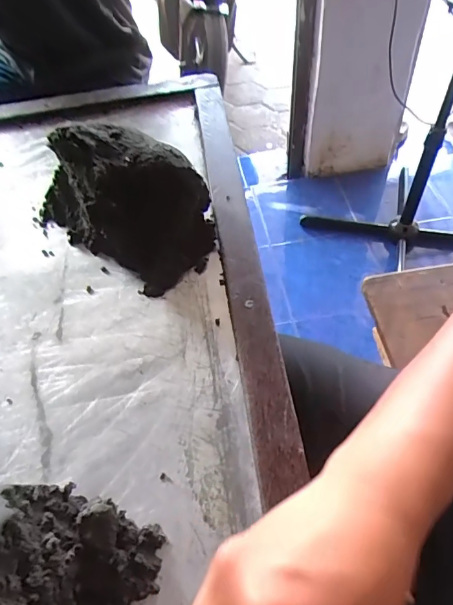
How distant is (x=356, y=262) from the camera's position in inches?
54.21

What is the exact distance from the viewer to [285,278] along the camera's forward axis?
4.407 feet

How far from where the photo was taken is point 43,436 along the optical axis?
0.36m

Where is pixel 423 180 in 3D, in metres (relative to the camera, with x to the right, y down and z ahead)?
(0.551, -0.341, 1.262)

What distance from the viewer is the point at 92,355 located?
0.40 m

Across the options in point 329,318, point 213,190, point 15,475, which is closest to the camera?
point 15,475

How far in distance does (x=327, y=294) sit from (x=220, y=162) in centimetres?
87.2

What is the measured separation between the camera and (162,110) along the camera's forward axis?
0.60m

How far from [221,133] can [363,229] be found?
1.01 meters

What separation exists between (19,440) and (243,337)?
199mm

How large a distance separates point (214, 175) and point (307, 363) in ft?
0.76

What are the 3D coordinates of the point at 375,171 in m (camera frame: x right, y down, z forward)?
(0.541, -0.475, 1.644)

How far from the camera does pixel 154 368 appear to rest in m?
0.39

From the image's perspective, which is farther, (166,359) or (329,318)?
(329,318)

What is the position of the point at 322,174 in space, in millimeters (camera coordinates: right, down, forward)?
(340, -453, 1599)

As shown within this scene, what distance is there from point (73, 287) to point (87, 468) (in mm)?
179

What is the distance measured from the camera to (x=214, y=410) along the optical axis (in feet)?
1.18

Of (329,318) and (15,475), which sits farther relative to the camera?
(329,318)

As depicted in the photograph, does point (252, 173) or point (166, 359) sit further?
point (252, 173)

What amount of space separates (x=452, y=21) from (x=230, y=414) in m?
0.95

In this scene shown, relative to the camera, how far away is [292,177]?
63.12 inches

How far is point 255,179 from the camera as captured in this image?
5.827 ft

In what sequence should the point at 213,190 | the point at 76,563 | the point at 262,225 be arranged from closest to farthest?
the point at 76,563 → the point at 213,190 → the point at 262,225
